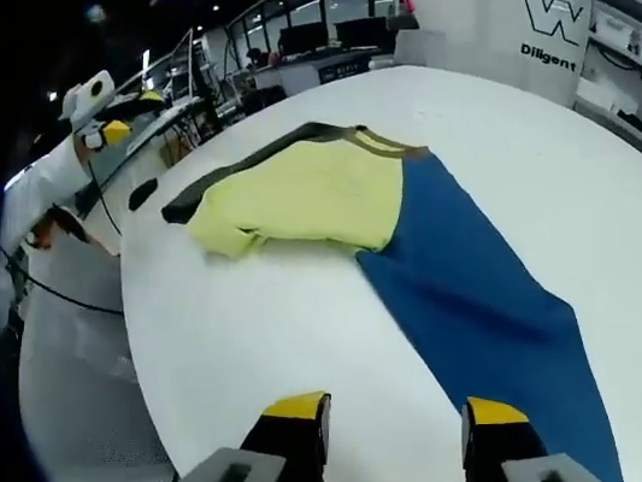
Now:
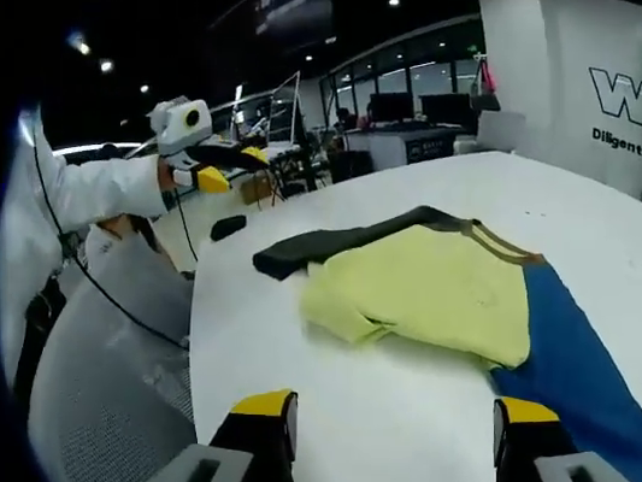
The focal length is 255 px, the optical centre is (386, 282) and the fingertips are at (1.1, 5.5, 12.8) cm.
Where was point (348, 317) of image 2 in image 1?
[226, 234]
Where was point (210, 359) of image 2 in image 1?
[143, 321]
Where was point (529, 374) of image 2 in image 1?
[399, 256]
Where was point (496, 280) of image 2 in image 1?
[371, 174]
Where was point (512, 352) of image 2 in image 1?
[376, 235]
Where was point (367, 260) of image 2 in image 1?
[246, 181]
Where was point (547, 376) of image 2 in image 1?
[421, 258]
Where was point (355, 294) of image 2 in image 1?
[232, 212]
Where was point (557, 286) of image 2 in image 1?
[439, 173]
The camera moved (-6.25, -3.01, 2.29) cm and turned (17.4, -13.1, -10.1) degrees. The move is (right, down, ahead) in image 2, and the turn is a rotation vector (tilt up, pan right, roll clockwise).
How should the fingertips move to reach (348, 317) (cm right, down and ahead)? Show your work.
In image 1: (226, 234)
Lens distortion: too large to triangulate
Depth by eye ≈ 21.9 cm
Right of the camera = (x - centre x) * depth / focal length = (348 - 386) * 21.9 / 255 = -3.3 cm
Down from the camera = (y - centre y) * depth / focal length = (317 - 282) * 21.9 / 255 = 3.0 cm
Offset = (right, down, depth) - fingertips = (-3.3, 3.0, 21.9) - (1.1, 5.5, 12.8) = (-4.4, -2.5, 9.1) cm
Would the fingertips close on that exact spot? no
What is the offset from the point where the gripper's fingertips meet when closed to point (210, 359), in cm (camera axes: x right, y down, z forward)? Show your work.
In image 1: (143, 321)
Lens distortion: too large to triangulate
Depth by eye ≈ 22.8 cm
Right of the camera ≈ -20.0 cm
Down from the camera ≈ 8.8 cm
Offset = (right, down, depth) - fingertips = (-20.0, 8.8, 22.8) - (1.1, 5.5, 12.8) = (-21.1, 3.3, 10.0) cm
Would the fingertips close on that exact spot? no
